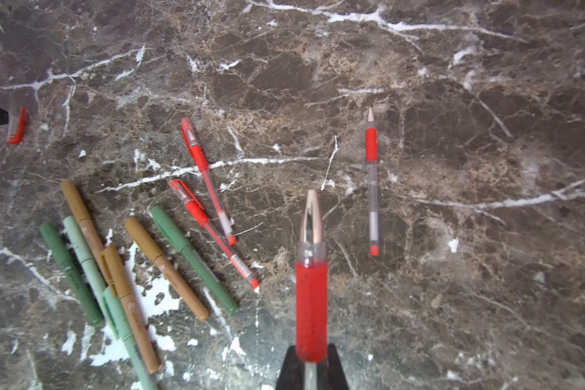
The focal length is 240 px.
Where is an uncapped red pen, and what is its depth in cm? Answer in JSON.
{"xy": [372, 179], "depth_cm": 22.9}
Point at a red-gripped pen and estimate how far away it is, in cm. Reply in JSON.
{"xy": [311, 284], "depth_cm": 8.5}
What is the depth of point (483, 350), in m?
0.200
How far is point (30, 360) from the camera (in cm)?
28.2
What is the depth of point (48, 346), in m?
0.280
